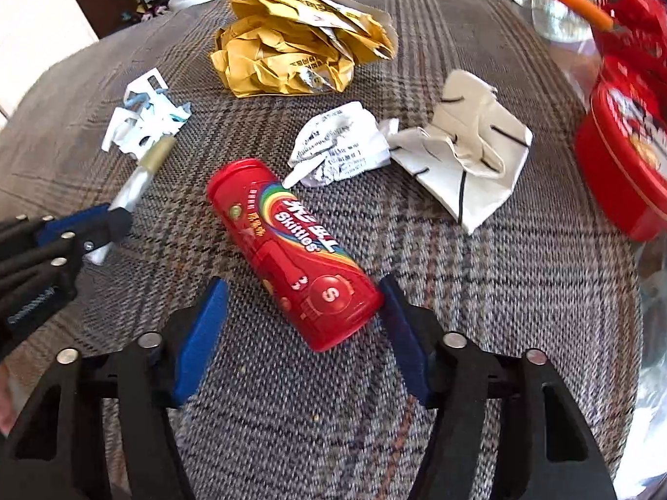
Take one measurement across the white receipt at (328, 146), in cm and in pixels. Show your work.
True span ≈ 3.3 cm
Edges: (318, 115), (340, 179)
Apparent span = √((340 - 318)² + (179 - 115)²) = 68 px
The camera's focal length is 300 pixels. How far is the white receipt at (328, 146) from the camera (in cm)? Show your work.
Distance from the camera = focal length × true span / apparent span = 300 × 3.3 / 68 = 14.6 cm
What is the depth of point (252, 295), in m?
0.13
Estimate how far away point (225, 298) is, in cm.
11.0
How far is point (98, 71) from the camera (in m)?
0.34
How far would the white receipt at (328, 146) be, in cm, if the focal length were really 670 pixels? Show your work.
Distance from the camera = focal length × true span / apparent span = 670 × 3.3 / 68 = 32.5 cm
